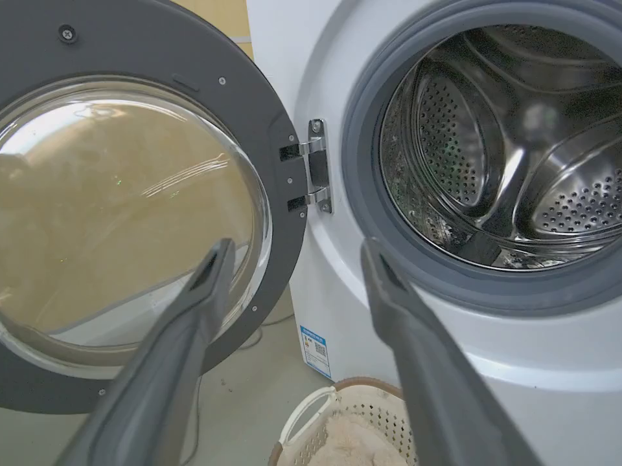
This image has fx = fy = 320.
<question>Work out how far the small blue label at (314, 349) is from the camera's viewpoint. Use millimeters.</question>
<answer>I'd estimate 676mm.</answer>
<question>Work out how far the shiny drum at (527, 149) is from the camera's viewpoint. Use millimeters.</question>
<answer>I'd estimate 629mm.</answer>
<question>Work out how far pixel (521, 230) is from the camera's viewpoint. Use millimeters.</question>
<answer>I'd estimate 697mm.</answer>
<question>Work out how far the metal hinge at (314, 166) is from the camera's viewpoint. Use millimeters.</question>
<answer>I'd estimate 471mm.</answer>
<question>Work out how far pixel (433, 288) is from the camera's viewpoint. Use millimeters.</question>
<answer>I'd estimate 432mm.</answer>
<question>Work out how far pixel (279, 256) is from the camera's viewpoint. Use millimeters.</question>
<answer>I'd estimate 479mm.</answer>
